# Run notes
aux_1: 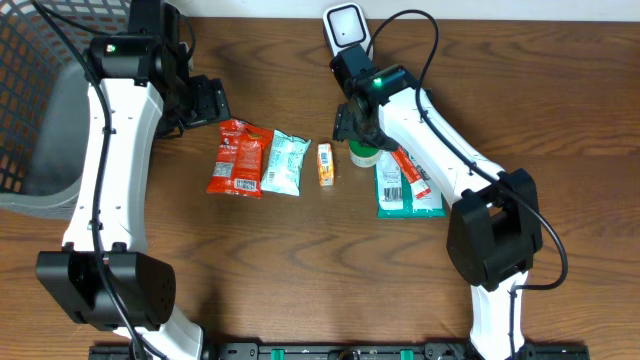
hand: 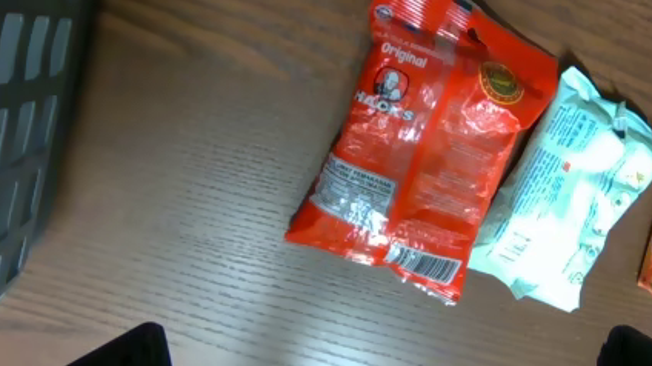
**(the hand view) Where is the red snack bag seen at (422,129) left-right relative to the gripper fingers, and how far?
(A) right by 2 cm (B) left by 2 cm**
A

